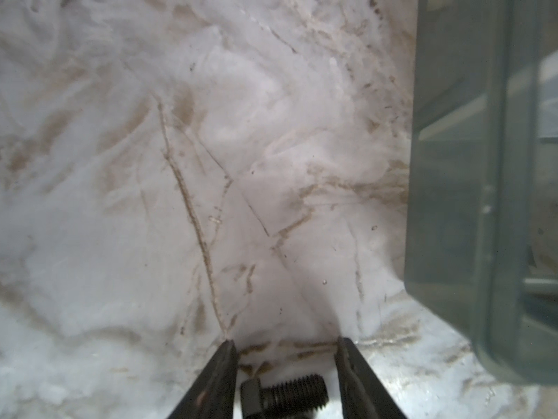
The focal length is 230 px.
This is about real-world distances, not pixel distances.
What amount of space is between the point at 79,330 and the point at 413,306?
0.446ft

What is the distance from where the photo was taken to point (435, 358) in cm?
9.5

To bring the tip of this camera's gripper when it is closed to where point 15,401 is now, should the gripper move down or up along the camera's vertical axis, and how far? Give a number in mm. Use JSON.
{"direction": "down", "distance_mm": 18}

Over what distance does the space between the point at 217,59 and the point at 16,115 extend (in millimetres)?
80

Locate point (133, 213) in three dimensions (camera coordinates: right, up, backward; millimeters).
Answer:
(-57, -2, -95)

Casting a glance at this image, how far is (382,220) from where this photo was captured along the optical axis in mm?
95

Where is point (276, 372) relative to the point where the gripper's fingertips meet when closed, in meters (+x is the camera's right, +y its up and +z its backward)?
(-0.005, -0.009, -0.001)

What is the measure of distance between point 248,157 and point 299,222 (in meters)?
0.032

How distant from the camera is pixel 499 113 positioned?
4.9cm

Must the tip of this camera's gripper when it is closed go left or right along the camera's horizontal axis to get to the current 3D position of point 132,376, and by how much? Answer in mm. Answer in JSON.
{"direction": "left", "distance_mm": 63}

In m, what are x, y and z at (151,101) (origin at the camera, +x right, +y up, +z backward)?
(-0.050, 0.039, -0.095)

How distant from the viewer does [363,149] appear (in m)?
0.095

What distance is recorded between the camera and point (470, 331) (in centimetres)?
5.1

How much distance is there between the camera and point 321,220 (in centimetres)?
9.5

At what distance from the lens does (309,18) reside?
0.095 meters

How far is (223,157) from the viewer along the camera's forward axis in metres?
0.095

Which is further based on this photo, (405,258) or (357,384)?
(405,258)

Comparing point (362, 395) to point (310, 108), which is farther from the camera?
point (310, 108)

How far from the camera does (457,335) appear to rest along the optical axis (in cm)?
9.5

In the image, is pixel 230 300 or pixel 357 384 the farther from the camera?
pixel 230 300

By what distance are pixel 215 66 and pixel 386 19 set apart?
0.232 feet

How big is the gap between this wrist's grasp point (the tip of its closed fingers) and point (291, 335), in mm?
6

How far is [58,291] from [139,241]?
1.45 inches

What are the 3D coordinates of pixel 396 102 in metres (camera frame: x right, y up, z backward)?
(0.048, 0.040, -0.095)

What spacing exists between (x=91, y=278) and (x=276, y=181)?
82 millimetres
